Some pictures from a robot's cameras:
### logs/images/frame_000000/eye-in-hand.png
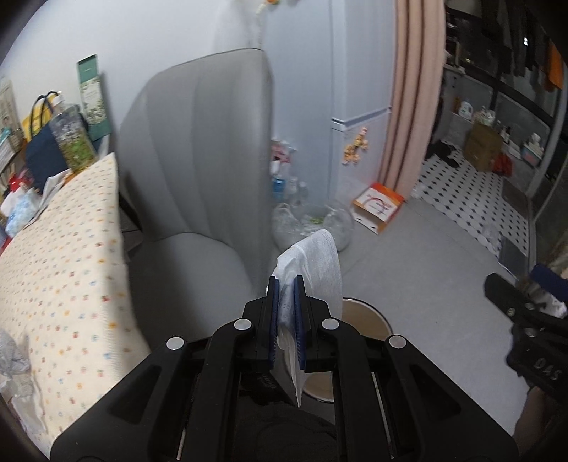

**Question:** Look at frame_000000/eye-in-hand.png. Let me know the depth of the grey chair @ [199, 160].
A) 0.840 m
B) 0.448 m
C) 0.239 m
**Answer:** B) 0.448 m

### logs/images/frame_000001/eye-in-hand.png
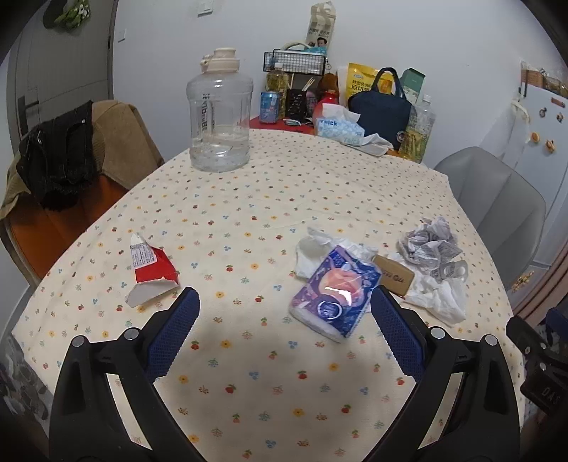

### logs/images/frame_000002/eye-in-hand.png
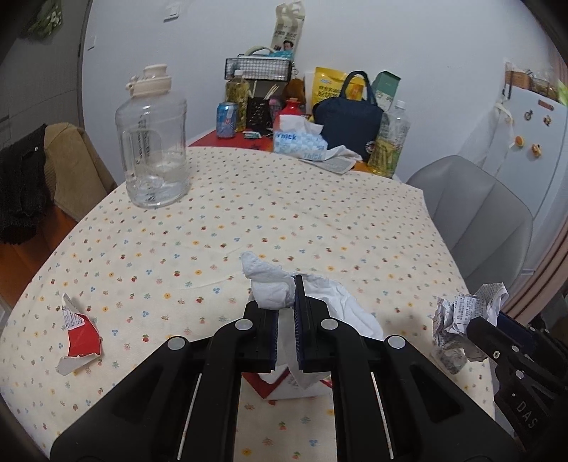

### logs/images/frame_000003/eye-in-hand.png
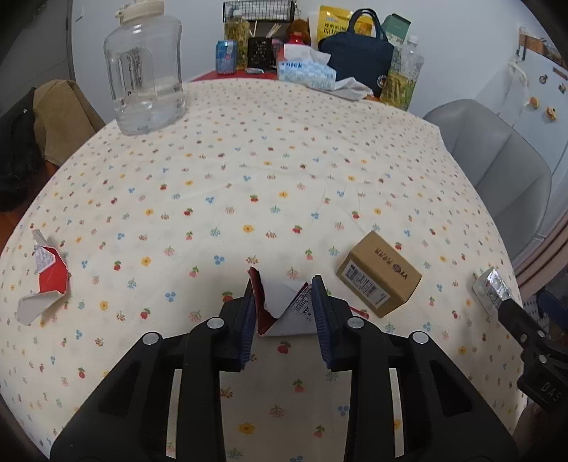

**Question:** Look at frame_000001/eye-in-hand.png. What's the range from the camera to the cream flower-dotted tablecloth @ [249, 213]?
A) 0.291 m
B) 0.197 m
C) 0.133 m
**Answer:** A) 0.291 m

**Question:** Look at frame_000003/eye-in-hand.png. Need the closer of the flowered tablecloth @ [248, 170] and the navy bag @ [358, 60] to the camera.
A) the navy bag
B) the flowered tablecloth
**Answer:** B) the flowered tablecloth

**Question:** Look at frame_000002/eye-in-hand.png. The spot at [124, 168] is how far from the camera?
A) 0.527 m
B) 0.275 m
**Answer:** B) 0.275 m

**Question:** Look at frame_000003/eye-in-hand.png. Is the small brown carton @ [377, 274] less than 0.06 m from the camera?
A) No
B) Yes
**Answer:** A) No

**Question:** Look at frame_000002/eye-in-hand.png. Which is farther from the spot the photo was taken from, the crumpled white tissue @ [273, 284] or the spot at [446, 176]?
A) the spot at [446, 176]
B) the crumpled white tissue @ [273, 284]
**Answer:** A) the spot at [446, 176]

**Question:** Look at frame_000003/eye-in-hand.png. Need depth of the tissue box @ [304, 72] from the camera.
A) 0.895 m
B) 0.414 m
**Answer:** B) 0.414 m

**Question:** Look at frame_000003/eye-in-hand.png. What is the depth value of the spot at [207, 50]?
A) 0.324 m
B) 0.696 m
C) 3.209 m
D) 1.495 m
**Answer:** B) 0.696 m

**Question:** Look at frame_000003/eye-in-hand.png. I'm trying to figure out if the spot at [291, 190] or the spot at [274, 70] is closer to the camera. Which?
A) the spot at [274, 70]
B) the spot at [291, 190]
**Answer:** B) the spot at [291, 190]

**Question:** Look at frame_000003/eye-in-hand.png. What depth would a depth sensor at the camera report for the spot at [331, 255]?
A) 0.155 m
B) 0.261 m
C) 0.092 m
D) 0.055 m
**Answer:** A) 0.155 m

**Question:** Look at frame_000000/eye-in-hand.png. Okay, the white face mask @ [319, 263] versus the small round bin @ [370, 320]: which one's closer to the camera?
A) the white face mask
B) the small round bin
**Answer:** A) the white face mask

